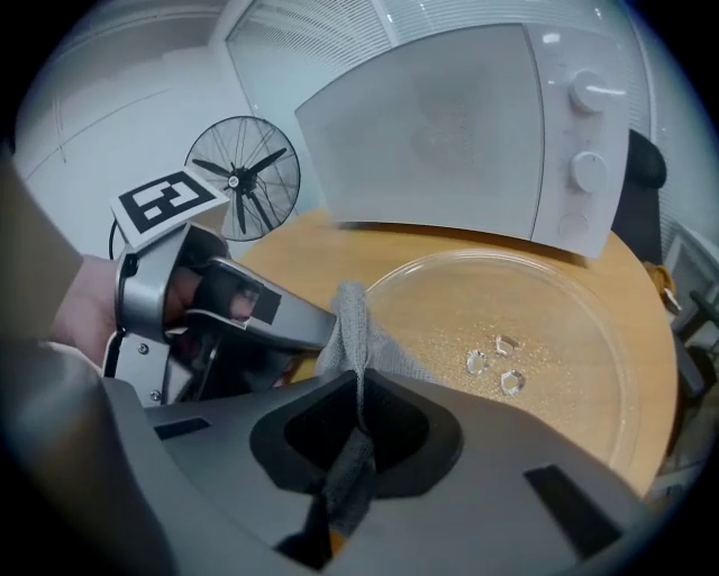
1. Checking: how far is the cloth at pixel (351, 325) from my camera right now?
~11.9 cm.
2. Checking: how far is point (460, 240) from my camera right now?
~22.1 cm.
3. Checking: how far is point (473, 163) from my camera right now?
~14.5 cm.
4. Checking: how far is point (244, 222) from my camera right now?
~95.1 cm.
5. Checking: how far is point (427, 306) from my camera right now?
~15.5 cm.
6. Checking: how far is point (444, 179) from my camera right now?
~17.9 cm.
